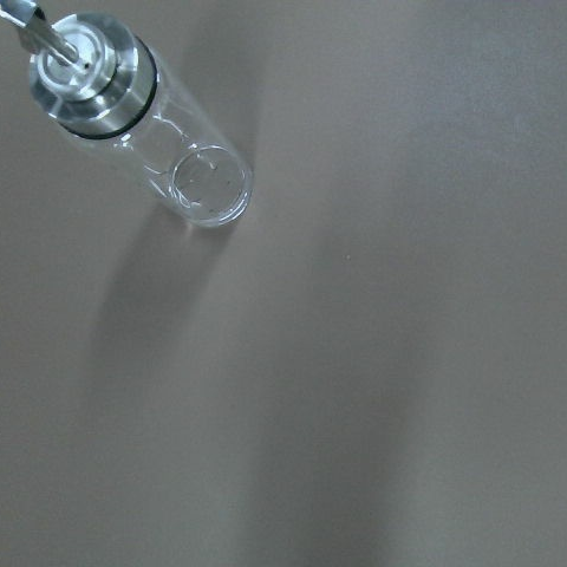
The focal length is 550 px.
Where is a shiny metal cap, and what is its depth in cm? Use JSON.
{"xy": [99, 95], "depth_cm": 23.0}
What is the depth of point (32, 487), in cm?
37.9
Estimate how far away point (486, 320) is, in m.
0.370
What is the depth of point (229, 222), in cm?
39.2
